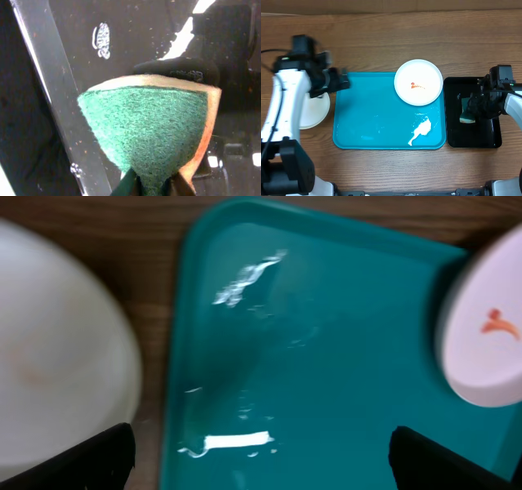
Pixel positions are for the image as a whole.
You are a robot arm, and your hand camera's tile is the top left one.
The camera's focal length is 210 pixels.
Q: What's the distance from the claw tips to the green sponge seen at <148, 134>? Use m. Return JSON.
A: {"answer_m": 0.027}
